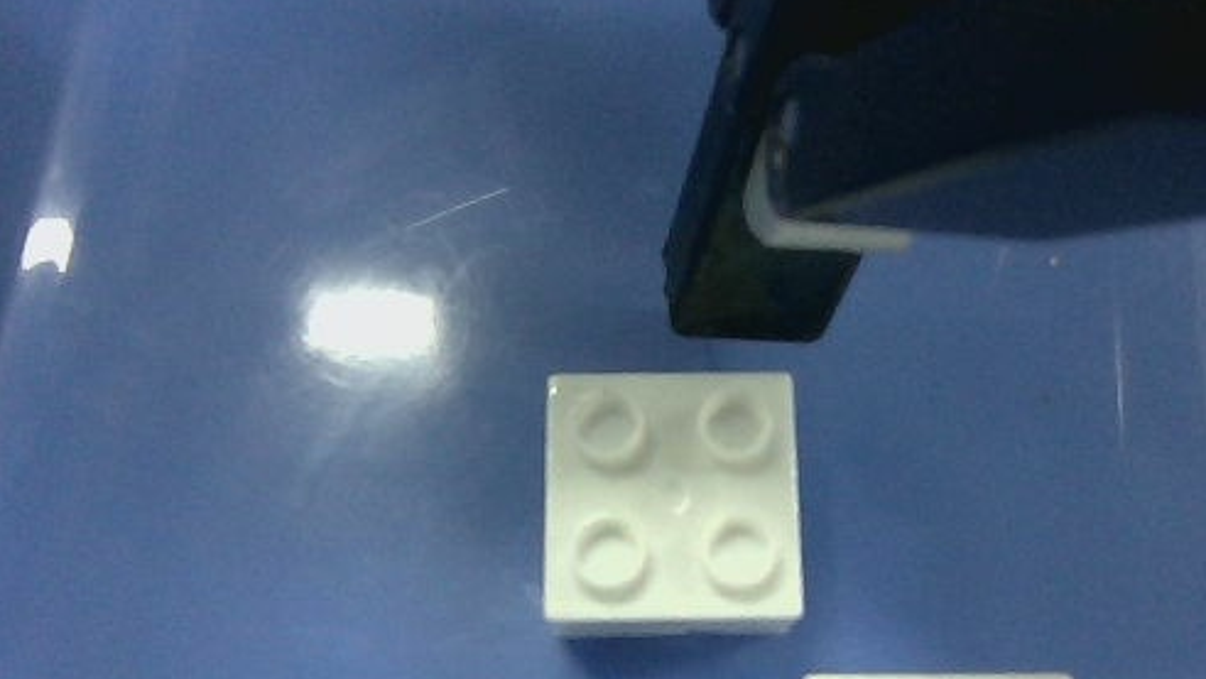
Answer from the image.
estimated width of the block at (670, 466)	3.2 cm.
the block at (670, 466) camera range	14.4 cm.
